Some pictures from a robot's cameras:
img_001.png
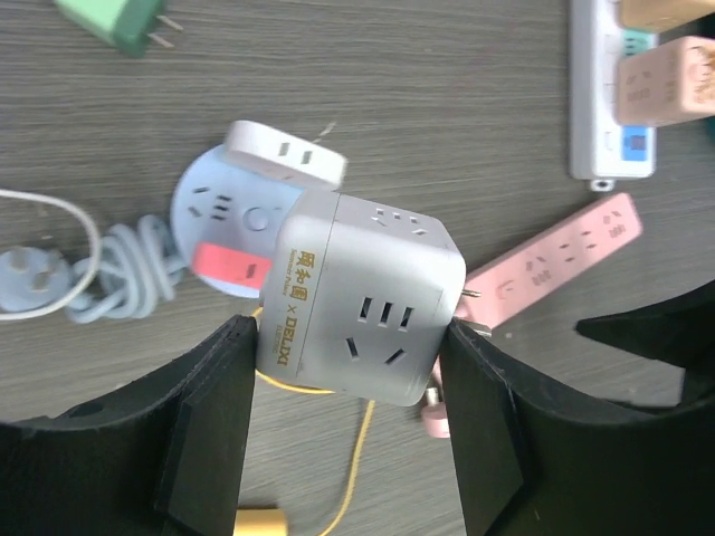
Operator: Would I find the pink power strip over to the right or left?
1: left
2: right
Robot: 2
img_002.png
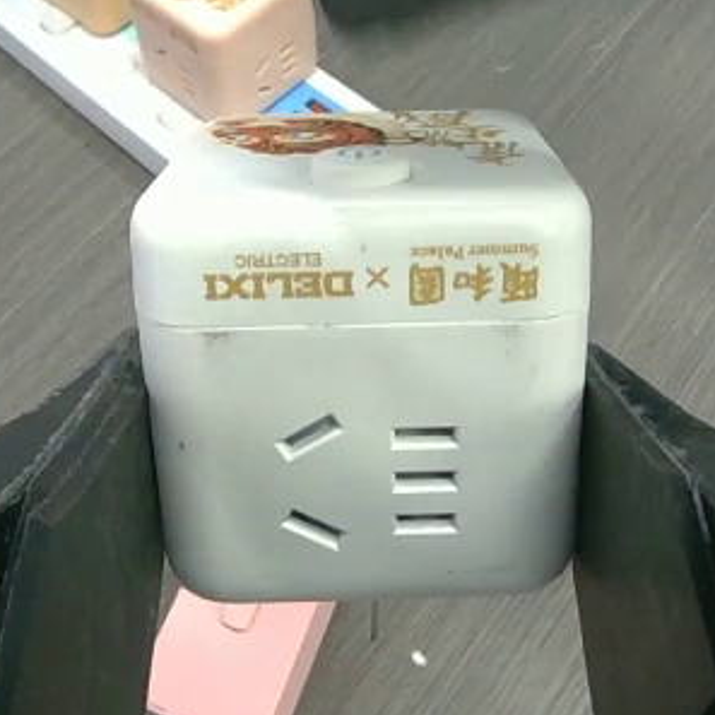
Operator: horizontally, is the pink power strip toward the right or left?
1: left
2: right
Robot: 1
